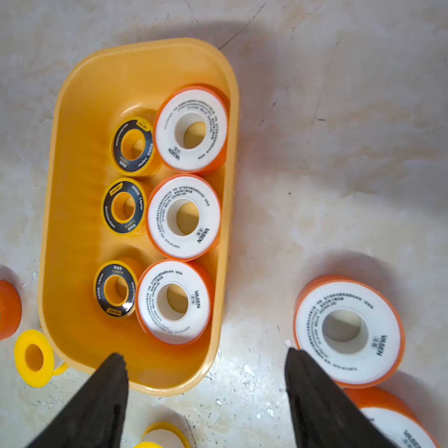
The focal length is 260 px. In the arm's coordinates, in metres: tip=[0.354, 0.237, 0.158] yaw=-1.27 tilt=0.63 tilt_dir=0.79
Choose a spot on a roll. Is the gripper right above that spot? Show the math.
Roll: pixel (348, 327)
Going straight down, the gripper lands at: (259, 295)
Gap right in the picture: about 0.071 m
Gap up in the picture: about -0.020 m
Picture right, in the arm's axes = (cos(yaw), sin(yaw)) = (cos(-1.27), sin(-1.27)) = (0.296, -0.955)
Picture up, in the arm's axes = (-sin(yaw), cos(yaw)) = (0.955, 0.296)
Move = gap right * picture right + gap up * picture up = 0.071 * (0.296, -0.955) + (-0.020) * (0.955, 0.296) = (0.002, -0.074) m
Goal = tip + move = (0.354, 0.237) + (0.002, -0.074) = (0.356, 0.163) m
Length of the move = sqrt(0.002^2 + (-0.074)^2) = 0.074 m
Lined up (within 0.02 m)? 0.074 >= 0.02, so no
